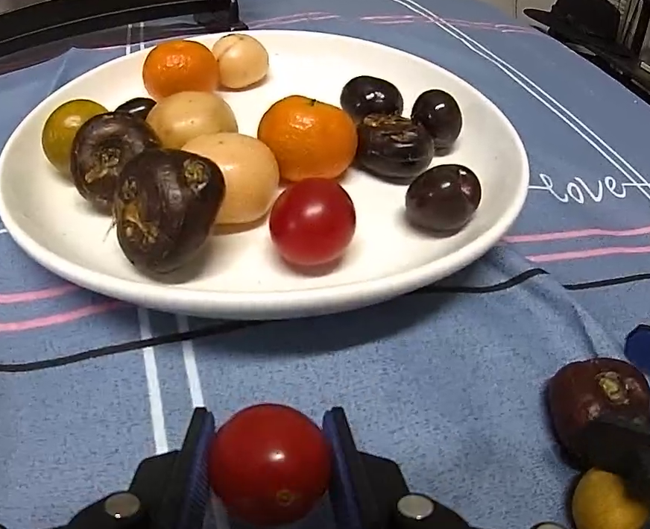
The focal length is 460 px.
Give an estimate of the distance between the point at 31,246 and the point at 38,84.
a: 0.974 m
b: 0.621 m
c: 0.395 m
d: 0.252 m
d
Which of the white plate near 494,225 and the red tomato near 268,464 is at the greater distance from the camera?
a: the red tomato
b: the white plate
b
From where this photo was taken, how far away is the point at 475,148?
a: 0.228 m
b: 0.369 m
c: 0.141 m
a
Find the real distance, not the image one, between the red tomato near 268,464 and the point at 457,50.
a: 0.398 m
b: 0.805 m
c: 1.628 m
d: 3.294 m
a
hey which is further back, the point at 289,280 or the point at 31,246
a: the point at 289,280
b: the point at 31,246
a
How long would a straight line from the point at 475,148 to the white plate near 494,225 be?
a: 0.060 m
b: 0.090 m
b
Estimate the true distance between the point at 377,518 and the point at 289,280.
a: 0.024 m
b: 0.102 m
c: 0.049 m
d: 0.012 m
b
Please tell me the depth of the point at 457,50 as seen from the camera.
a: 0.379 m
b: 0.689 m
a
